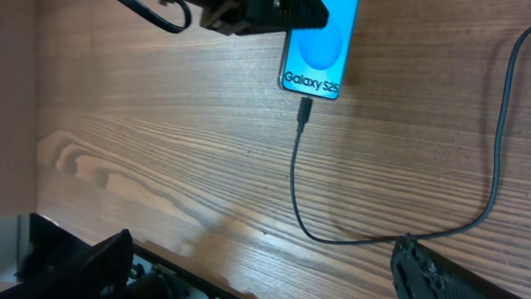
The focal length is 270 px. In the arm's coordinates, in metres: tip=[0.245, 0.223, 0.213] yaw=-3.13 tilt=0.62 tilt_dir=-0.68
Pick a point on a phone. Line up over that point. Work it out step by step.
Phone: at (316, 49)
Going straight down, the gripper lands at: (365, 172)
Error right in the picture ≈ -0.036 m
Error up in the picture ≈ 0.119 m
Picture right, in the arm's axes = (cos(yaw), sin(yaw)) = (cos(-3.13), sin(-3.13)) = (-1.000, -0.012)
Picture up, in the arm's axes = (-sin(yaw), cos(yaw)) = (0.012, -1.000)
Move = error right * picture right + error up * picture up = -0.036 * (-1.000, -0.012) + 0.119 * (0.012, -1.000) = (0.037, -0.119) m
Goal = tip + move = (0.245, 0.223) + (0.037, -0.119) = (0.282, 0.104) m
Length of the move = sqrt(0.037^2 + (-0.119)^2) = 0.125 m
Lined up already (within 0.02 m)? 0.125 >= 0.02, so no
